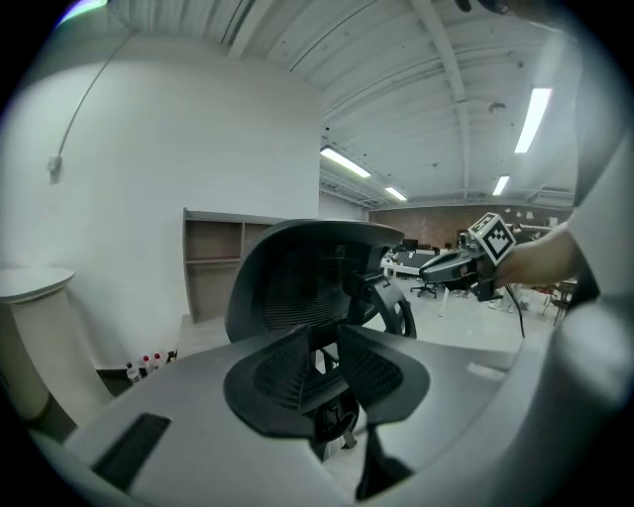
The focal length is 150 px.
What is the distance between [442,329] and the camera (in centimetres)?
177.8

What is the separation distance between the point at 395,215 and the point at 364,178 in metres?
2.147

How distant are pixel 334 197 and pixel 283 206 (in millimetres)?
4625

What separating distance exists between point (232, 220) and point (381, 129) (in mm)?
2559

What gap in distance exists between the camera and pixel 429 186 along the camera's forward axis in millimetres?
3675

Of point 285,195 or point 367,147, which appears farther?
point 367,147

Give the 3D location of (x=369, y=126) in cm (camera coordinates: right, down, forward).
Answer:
(76.3, -198.4, 185.9)

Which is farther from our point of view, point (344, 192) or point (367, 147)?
point (344, 192)

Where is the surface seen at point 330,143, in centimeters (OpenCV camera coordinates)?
(19.4, -205.6, 241.8)

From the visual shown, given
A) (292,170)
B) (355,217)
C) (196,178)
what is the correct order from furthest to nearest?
(355,217)
(292,170)
(196,178)

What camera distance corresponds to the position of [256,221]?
932 mm

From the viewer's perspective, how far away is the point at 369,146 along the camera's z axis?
240.3cm

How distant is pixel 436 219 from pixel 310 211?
4.749m

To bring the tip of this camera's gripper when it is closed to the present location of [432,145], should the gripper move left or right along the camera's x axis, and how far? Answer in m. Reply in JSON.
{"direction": "right", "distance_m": 2.010}

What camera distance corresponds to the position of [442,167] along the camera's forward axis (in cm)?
256.5

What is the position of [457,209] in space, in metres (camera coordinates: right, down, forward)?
(4.148, -1.335, 3.505)

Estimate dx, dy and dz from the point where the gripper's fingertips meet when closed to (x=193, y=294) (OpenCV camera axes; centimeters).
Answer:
(-77.1, 19.6, 62.4)

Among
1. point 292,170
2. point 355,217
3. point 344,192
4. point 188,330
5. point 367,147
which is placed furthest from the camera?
point 355,217

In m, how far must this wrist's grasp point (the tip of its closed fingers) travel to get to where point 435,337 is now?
2.499

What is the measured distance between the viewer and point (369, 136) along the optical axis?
2.107 metres

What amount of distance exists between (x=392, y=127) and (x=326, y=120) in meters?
1.036

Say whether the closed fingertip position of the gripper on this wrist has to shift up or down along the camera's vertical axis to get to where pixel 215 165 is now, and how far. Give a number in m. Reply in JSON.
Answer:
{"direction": "up", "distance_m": 0.614}

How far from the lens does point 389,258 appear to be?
2962 millimetres

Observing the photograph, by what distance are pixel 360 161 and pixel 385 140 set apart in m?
0.927

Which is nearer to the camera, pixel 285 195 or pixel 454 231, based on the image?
pixel 285 195

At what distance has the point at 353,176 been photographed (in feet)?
12.399

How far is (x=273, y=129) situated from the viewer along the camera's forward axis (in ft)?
3.186
